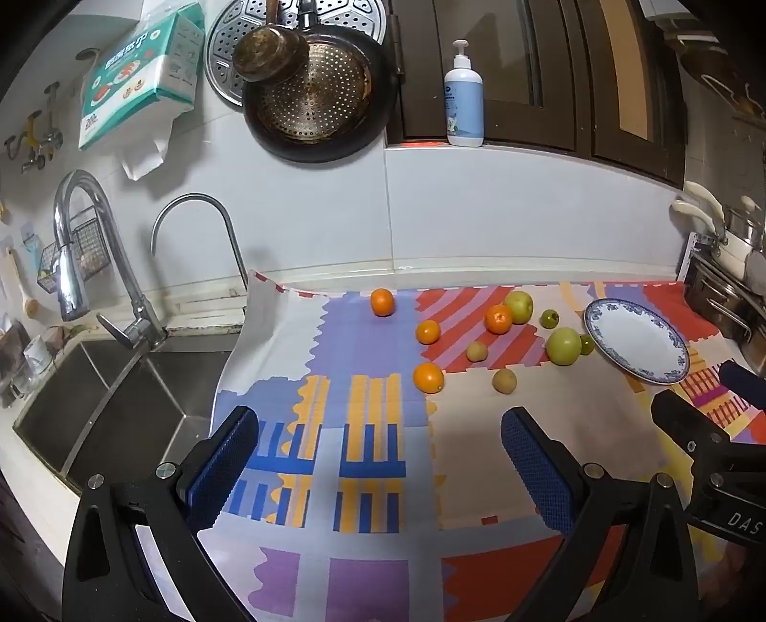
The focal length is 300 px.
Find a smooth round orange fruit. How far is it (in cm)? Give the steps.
Location: (498, 320)
Edge pixels: (497, 304), (499, 334)
Apparent span = √((499 − 497)² + (334 − 304)²) = 30 px
Actual span ≈ 4.1 cm
Distance from the camera = focal length × actual span ÷ apparent span = 300 × 4.1 ÷ 30 = 41.0 cm
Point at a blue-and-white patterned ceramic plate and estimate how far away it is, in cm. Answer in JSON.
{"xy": [628, 331], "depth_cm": 36.0}
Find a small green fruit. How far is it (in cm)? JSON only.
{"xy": [549, 320], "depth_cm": 38.5}
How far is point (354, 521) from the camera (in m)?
0.21
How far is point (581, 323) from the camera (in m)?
0.40
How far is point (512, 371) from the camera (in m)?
0.34
